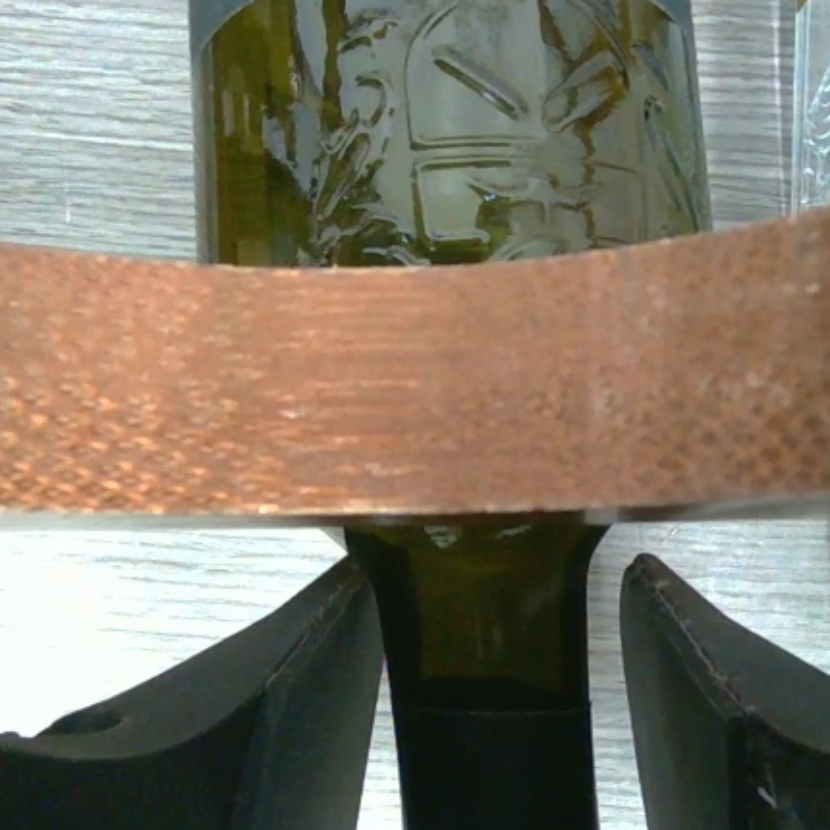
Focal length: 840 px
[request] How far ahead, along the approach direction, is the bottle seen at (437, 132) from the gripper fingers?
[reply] ~1.3 centimeters
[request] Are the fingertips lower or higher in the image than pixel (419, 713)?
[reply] Higher
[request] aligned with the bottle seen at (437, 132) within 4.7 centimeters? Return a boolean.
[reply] False
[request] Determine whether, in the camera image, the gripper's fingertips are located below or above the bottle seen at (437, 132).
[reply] Below
